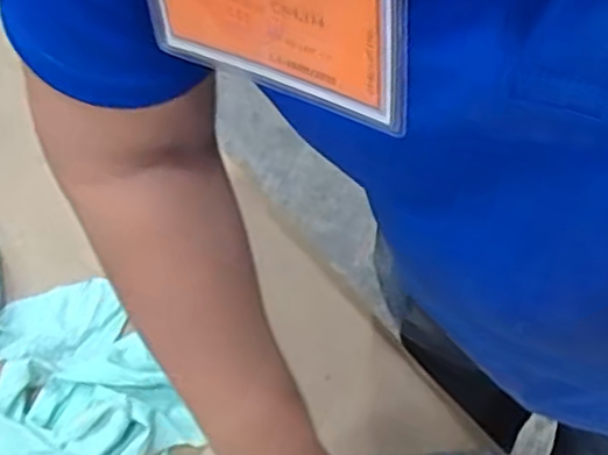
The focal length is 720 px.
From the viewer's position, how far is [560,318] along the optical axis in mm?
280

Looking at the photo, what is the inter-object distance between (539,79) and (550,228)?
0.06m

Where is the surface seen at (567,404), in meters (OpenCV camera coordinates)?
(0.150, 0.101, 0.400)

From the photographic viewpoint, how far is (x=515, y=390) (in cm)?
43.4

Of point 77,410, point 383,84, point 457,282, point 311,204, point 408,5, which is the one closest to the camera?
point 408,5

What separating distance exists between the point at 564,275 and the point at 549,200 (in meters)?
0.04

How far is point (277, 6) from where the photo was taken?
221mm

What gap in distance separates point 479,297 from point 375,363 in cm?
33.5

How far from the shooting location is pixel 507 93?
0.650 ft

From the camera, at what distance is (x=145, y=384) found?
1.965 ft

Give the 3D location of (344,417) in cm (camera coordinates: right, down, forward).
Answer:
(3.6, 15.5, 61.5)

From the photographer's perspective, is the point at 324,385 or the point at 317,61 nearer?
the point at 317,61

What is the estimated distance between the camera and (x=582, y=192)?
0.674 feet

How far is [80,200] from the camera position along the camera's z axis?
0.38m

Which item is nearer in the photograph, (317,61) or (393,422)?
(317,61)

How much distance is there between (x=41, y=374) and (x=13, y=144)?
429 millimetres

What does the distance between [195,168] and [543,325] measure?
0.20 m

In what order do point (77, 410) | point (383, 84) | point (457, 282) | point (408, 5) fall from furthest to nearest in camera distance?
point (77, 410) > point (457, 282) > point (383, 84) > point (408, 5)

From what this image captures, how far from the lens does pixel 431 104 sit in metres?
0.21

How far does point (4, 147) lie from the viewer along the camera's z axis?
0.96 m

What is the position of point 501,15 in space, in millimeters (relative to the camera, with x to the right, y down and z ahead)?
(52, -56, 182)

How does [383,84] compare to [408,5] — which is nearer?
[408,5]

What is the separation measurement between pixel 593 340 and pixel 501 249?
65mm
